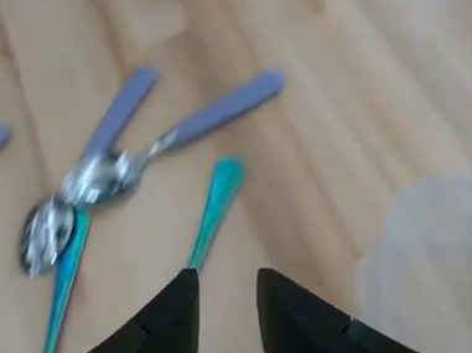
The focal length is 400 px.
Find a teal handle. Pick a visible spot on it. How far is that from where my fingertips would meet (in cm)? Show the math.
Where the fingertips would meet: pixel (234, 282), depth ≈ 10.9 cm
Teal handle: pixel (217, 202), depth ≈ 25.5 cm
Ahead = object depth − fingertip depth = 25.5 − 10.9 = 14.6 cm
Right of the fingertips ≈ 0.3 cm
Down from the fingertips ≈ -2.6 cm
Straight-line distance = √(ahead² + right² + down²) = √(14.6² + 0.3² + (-2.6)²) = 14.8 cm
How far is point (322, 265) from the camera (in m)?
0.24
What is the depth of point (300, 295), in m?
0.09
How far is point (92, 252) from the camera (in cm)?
25.6
